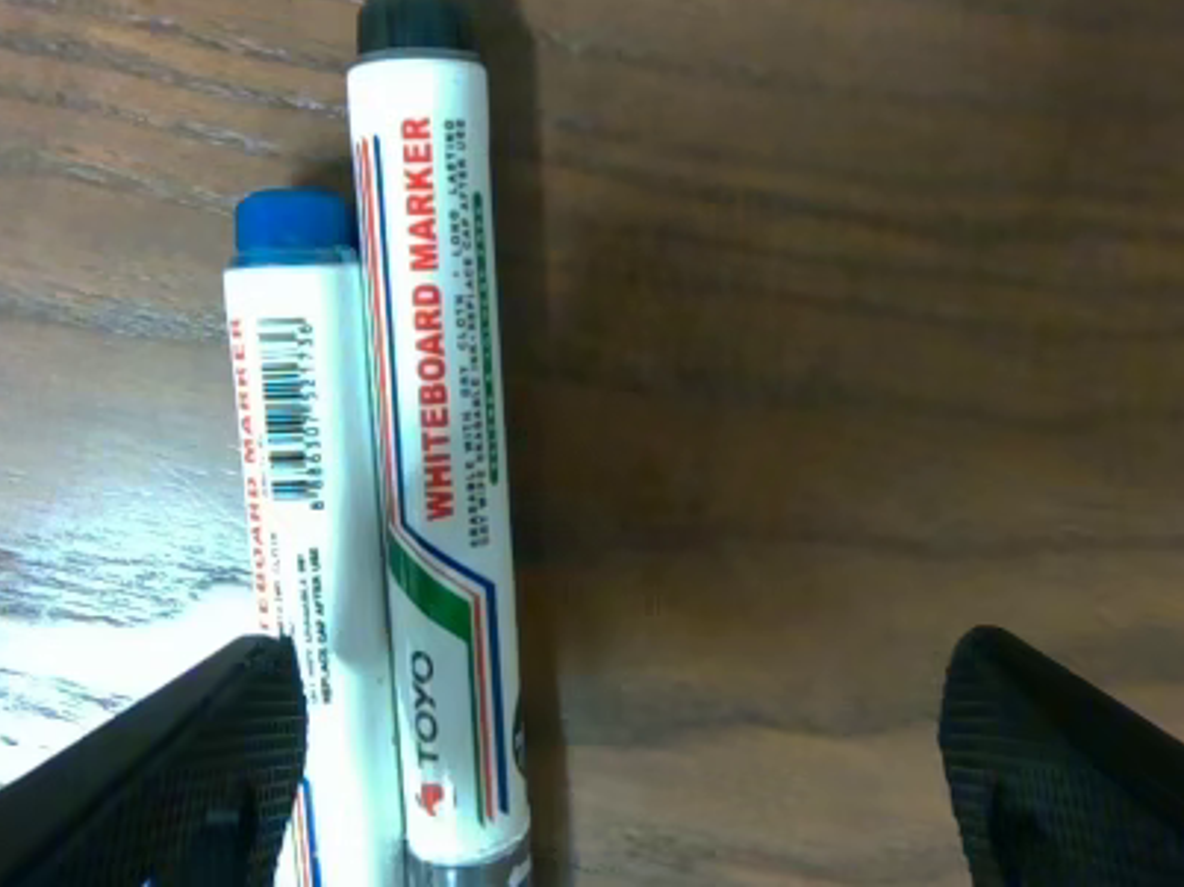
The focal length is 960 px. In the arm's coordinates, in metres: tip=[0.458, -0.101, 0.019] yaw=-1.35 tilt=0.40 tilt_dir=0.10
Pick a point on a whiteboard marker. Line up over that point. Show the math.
Whiteboard marker: pixel (416, 78)
Where the gripper would land: (600, 607)
Error right in the image ≈ -0.021 m
Error up in the image ≈ 0.065 m
Image right, in the arm's axes = (cos(yaw), sin(yaw)) = (cos(-1.35), sin(-1.35)) = (0.219, -0.976)
Image up, in the arm's axes = (-sin(yaw), cos(yaw)) = (0.976, 0.219)
Move = error right · image right + error up · image up = -0.021 · (0.219, -0.976) + 0.065 · (0.976, 0.219) = (0.059, 0.035) m
Target = tip + move = (0.458, -0.101) + (0.059, 0.035) = (0.517, -0.066) m
Length of the move = √(0.059² + 0.035²) = 0.069 m
Already lined up (within 0.02 m)? 0.069 ≥ 0.02, so no
